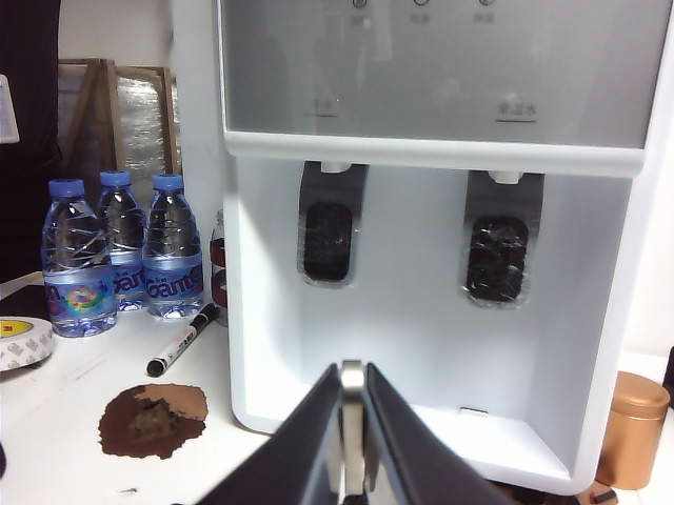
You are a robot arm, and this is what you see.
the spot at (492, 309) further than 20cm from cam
yes
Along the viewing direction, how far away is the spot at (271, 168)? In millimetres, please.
306mm
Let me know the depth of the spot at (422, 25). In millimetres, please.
228mm
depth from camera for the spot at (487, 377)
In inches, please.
13.2in
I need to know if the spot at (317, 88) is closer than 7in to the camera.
no
